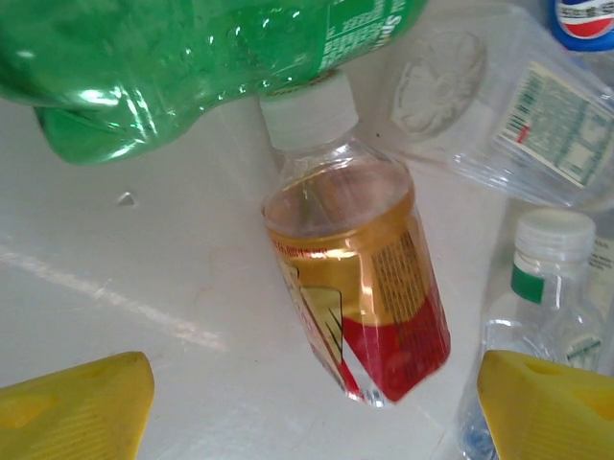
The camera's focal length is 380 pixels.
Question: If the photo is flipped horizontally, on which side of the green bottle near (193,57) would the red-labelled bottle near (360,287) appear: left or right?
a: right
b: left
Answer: b

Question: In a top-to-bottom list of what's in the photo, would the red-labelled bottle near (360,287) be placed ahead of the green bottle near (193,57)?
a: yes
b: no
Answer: b

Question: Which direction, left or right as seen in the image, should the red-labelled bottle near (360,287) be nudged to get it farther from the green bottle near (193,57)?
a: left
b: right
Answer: b

